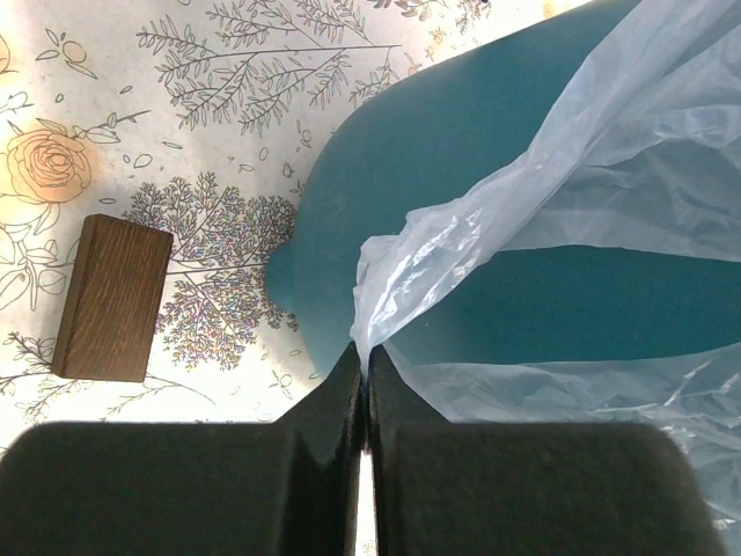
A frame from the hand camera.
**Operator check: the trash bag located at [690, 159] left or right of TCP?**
Right, I think.

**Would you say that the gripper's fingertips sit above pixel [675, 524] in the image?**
Yes.

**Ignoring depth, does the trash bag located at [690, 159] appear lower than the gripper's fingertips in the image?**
No.

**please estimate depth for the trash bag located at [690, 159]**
Roughly 0.117 m.

